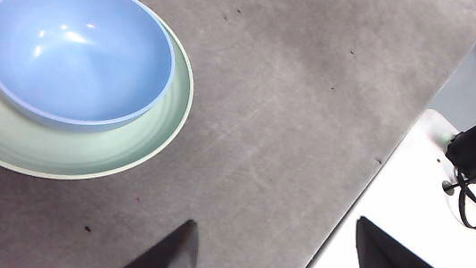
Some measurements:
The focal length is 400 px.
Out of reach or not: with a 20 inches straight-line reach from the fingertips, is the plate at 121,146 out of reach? No
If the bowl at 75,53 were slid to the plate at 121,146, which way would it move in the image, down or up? Down
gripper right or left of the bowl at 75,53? Right
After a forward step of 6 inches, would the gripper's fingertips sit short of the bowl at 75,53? Yes
